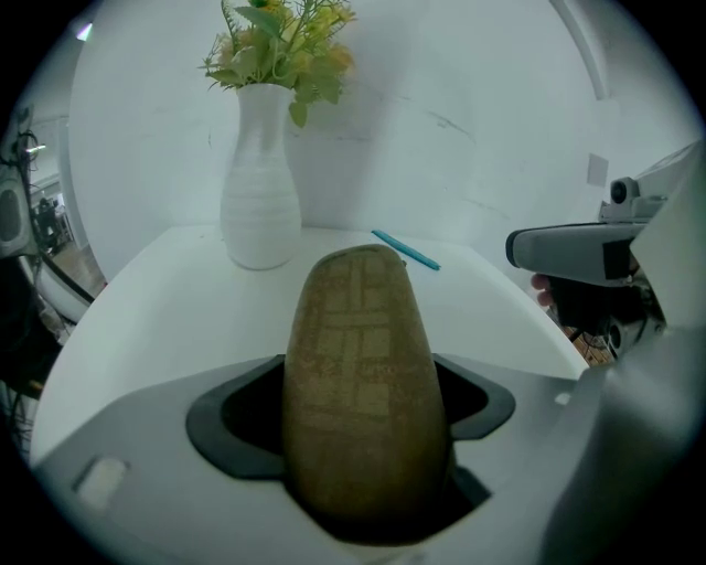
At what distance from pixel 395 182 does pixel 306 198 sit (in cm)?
18.2

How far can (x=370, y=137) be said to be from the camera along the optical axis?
24.6 centimetres

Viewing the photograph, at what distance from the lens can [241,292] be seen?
160 mm

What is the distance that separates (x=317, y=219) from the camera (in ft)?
1.039

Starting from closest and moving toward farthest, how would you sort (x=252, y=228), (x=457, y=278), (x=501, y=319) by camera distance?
(x=252, y=228)
(x=501, y=319)
(x=457, y=278)

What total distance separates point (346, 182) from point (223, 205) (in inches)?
8.66

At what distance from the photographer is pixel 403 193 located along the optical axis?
325 mm

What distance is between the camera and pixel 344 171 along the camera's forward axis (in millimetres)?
276

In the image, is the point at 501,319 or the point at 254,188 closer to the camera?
the point at 254,188

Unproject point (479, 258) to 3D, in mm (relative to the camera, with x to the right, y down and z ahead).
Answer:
(348, -62, 400)

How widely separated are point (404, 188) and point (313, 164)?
0.188 metres

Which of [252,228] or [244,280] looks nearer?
[252,228]

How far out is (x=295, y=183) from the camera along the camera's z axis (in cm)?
26.8

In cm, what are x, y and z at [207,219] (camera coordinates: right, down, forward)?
(-29.1, -12.3, 25.5)

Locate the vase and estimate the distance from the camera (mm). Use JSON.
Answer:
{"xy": [260, 188], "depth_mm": 138}

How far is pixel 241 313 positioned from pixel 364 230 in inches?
11.44

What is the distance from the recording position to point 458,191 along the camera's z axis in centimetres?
34.5

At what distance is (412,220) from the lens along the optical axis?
1.207 ft
